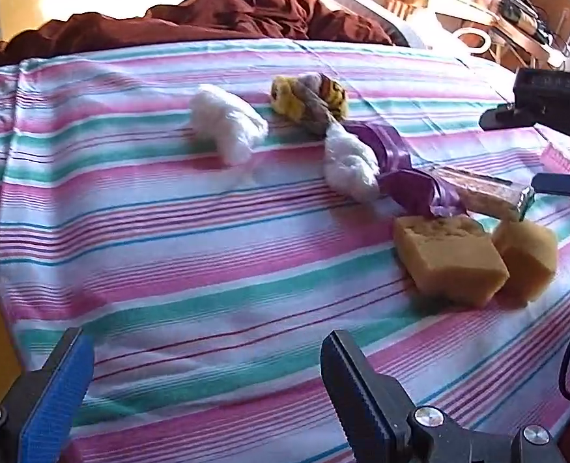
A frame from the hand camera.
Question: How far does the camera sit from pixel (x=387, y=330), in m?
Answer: Maybe 0.23 m.

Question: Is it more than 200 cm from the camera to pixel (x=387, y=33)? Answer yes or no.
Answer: No

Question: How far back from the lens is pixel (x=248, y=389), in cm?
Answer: It's roughly 18 cm from the lens.

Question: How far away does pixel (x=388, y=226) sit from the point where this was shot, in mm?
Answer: 292 mm, roughly.

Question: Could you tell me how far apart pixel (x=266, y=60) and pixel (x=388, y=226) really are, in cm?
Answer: I'd say 26 cm.

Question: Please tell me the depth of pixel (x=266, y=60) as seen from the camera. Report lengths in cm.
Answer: About 43 cm.

